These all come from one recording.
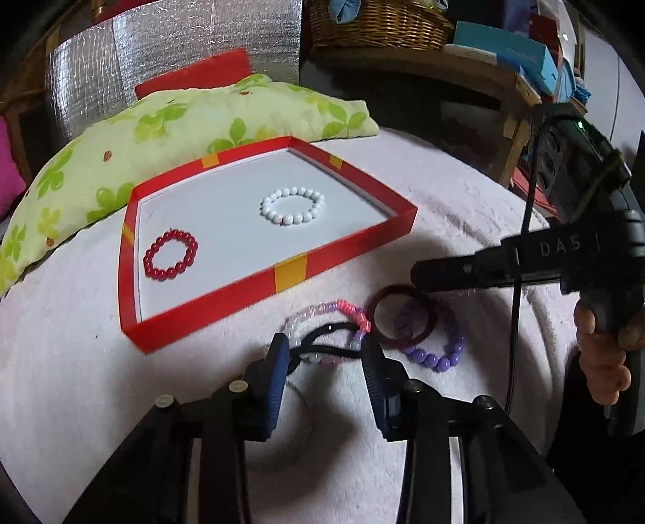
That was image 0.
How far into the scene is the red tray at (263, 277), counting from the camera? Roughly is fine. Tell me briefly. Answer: The camera is 6 inches from the red tray at (263, 277).
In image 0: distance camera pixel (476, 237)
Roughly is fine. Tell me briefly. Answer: Maybe 10 inches.
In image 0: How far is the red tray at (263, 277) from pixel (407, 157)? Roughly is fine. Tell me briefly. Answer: Best guess: 16 inches.
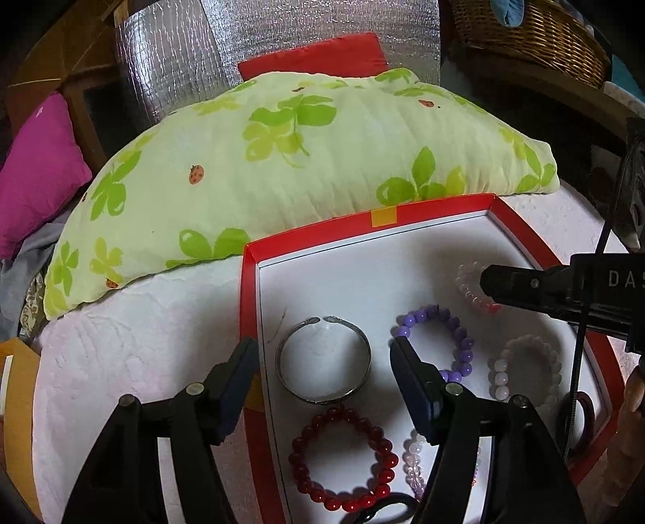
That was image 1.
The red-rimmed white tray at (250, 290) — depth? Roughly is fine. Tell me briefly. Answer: It's roughly 7 inches from the lens.
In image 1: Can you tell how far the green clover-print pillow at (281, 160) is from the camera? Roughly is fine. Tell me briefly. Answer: Depth: 8 inches.
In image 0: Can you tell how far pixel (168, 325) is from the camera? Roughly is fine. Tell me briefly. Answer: The depth is 5 inches.
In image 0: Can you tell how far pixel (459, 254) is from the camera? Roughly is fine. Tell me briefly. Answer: Roughly 9 inches from the viewpoint.
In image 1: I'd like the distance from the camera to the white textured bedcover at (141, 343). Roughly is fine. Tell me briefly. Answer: The depth is 7 inches.
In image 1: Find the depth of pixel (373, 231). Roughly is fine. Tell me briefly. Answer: About 9 inches from the camera.
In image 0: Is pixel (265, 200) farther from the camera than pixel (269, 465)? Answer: Yes.
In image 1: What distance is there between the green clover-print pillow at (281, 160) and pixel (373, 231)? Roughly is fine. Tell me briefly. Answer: It comes to 4 inches.
